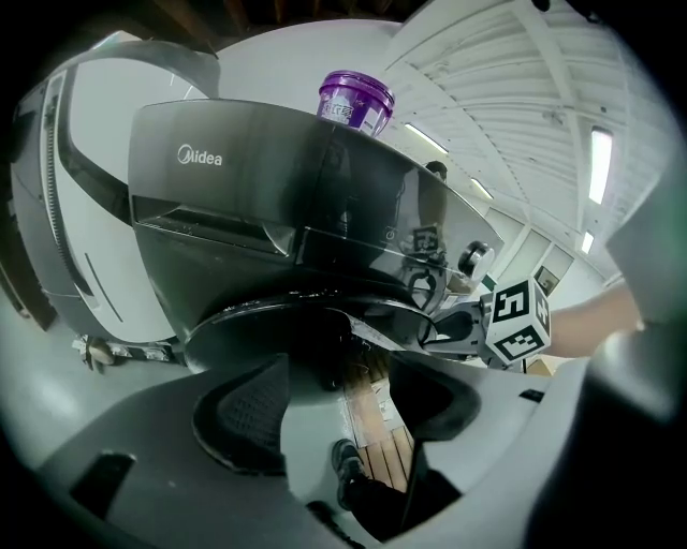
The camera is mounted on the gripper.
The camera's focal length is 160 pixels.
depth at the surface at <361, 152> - 4.5 inches
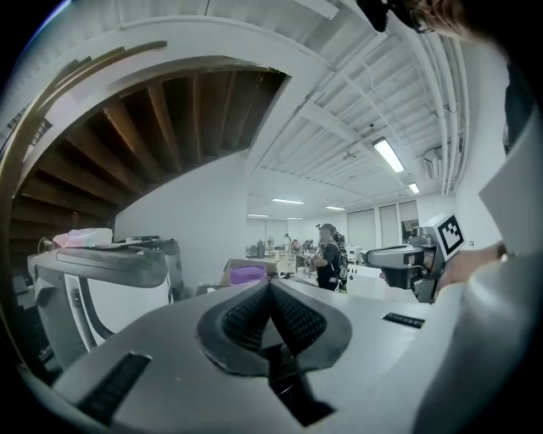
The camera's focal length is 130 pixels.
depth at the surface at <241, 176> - 72.1 inches
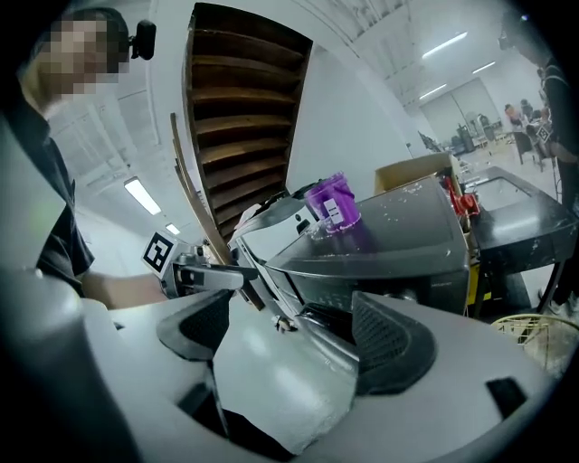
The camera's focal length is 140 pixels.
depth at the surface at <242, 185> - 66.5 inches
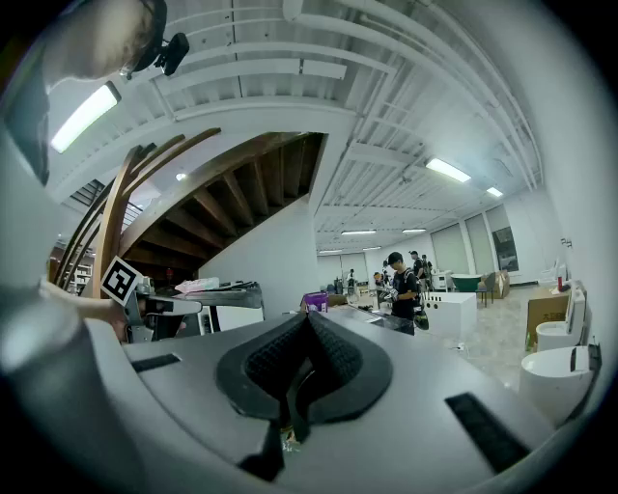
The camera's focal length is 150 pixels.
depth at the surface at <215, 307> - 27.5 inches
